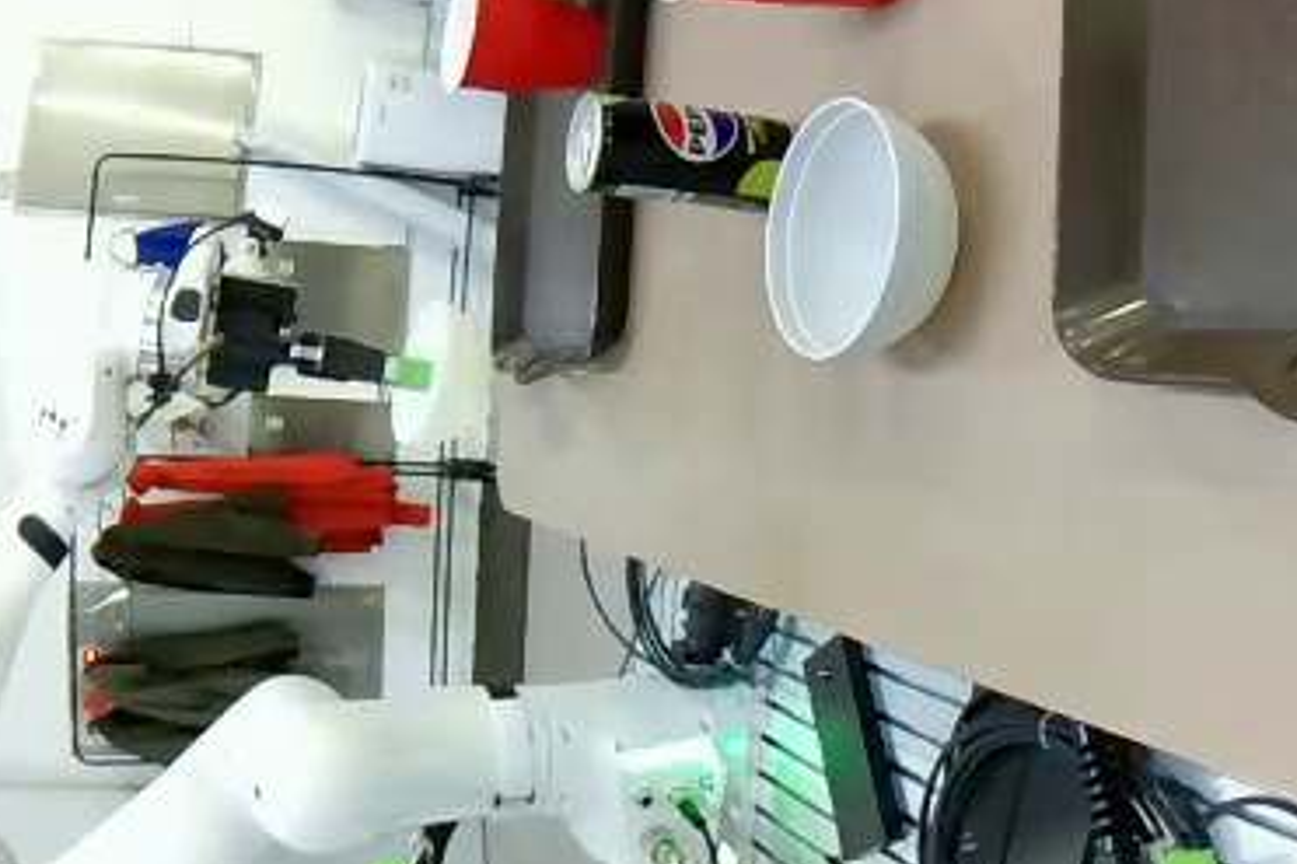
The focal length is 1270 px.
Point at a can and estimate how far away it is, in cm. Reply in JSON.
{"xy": [634, 148], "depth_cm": 60.8}
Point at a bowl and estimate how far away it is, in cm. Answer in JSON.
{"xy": [819, 278], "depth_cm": 57.9}
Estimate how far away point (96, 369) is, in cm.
84.1
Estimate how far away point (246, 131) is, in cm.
362.9
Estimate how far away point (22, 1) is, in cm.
319.7
